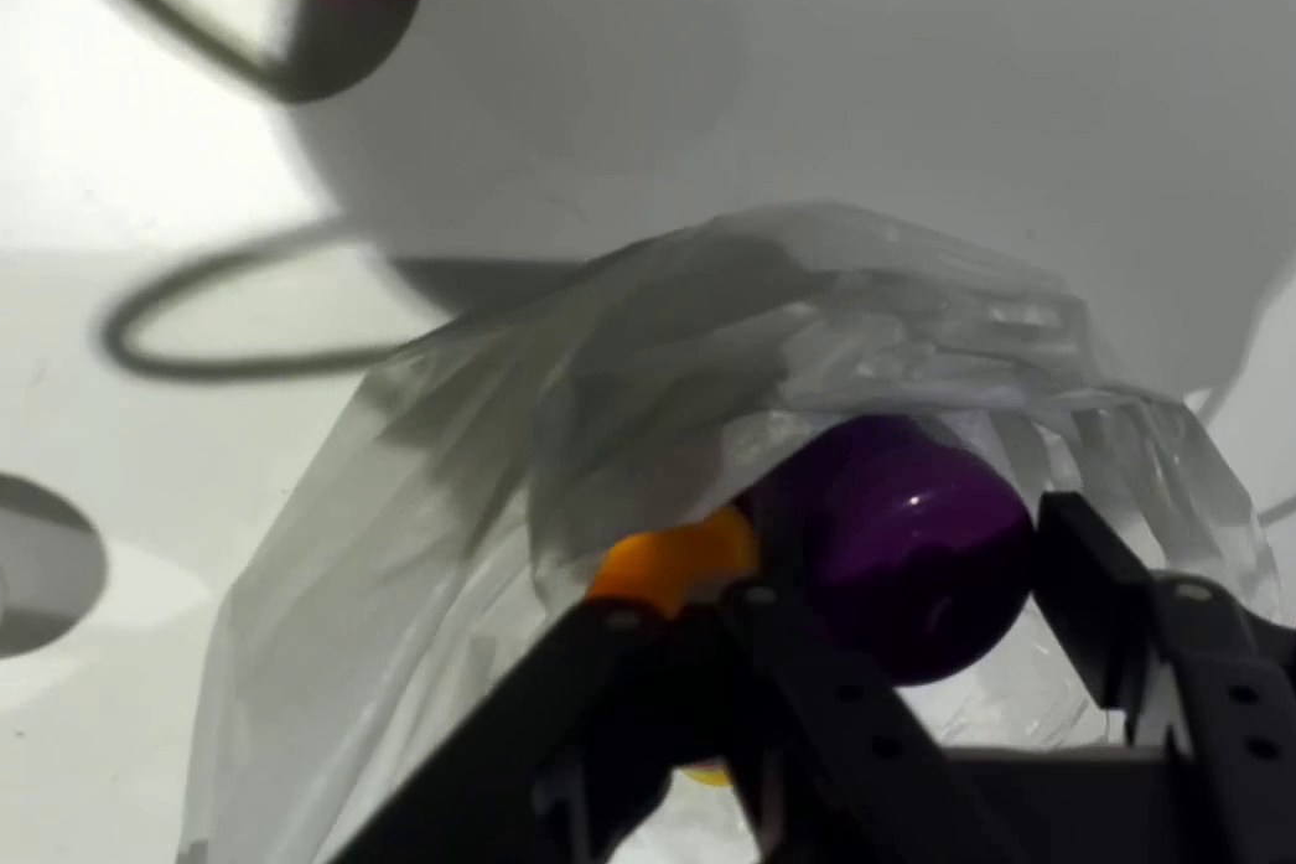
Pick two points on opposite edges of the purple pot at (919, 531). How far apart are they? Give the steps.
Physical span ≈ 5.0 cm
Edges: (805, 446), (1000, 638)
Span in the image = √((1000 − 805)² + (638 − 446)²) = 274 px
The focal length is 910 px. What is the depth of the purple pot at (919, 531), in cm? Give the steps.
Depth = focal length × physical span / span in the image = 910 × 5.0 / 274 = 16.6 cm
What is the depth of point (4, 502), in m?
0.182
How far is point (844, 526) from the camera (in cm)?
15.4
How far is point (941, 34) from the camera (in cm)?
18.6
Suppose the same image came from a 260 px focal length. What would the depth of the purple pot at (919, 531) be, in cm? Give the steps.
Depth = focal length × physical span / span in the image = 260 × 5.0 / 274 = 4.7 cm
